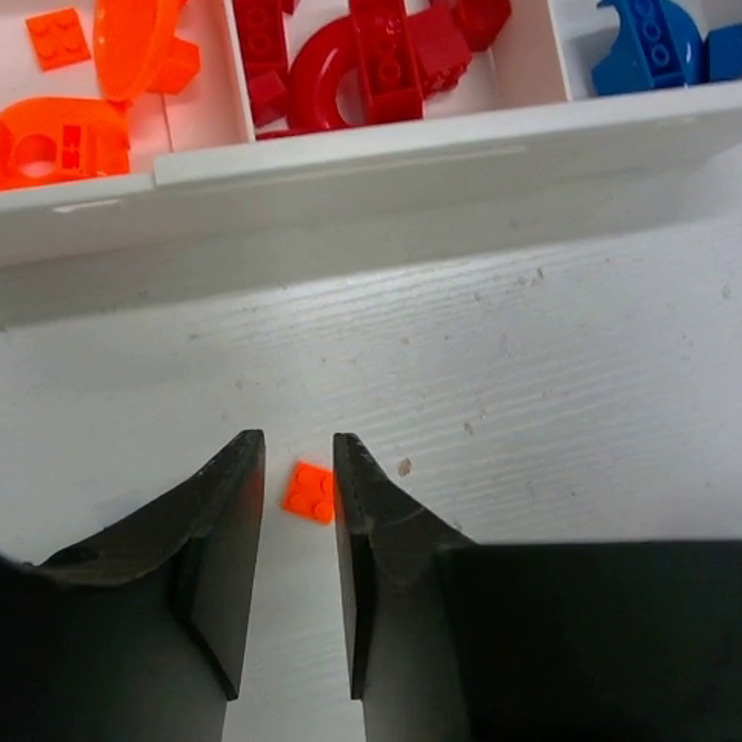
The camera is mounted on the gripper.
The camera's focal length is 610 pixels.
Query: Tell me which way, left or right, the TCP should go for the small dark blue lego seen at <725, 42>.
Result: right
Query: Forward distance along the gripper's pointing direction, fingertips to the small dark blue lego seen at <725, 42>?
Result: approx. 121 mm
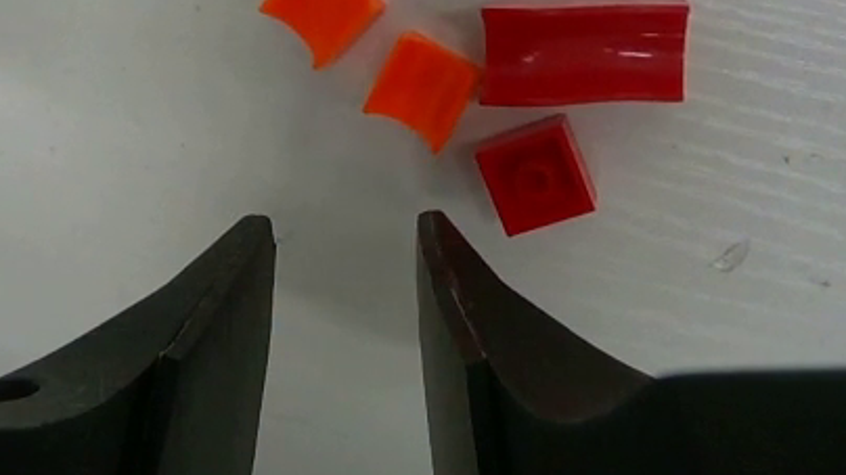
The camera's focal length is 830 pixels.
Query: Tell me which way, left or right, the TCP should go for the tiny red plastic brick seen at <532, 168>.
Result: right
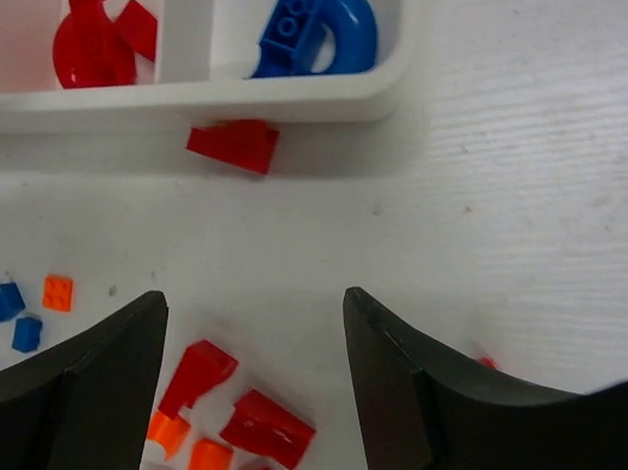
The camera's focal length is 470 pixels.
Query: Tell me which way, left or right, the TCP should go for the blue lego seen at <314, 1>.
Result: right
